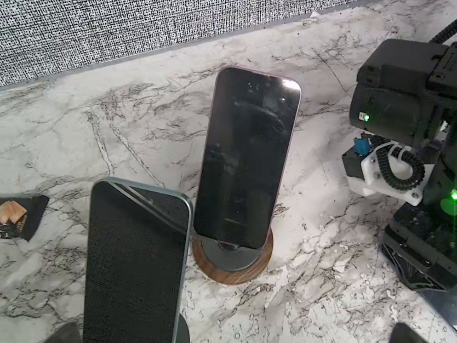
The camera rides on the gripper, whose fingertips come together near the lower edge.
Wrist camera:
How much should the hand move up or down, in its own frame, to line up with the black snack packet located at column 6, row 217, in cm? down by 11.8
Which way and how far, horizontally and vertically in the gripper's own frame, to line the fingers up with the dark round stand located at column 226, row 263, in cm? left by 0.2 and down by 15.2
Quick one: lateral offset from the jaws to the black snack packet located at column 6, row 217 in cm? left by 24.7
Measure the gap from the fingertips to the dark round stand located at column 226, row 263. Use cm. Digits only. 24.1
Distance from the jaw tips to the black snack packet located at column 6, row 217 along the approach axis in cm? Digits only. 21.6
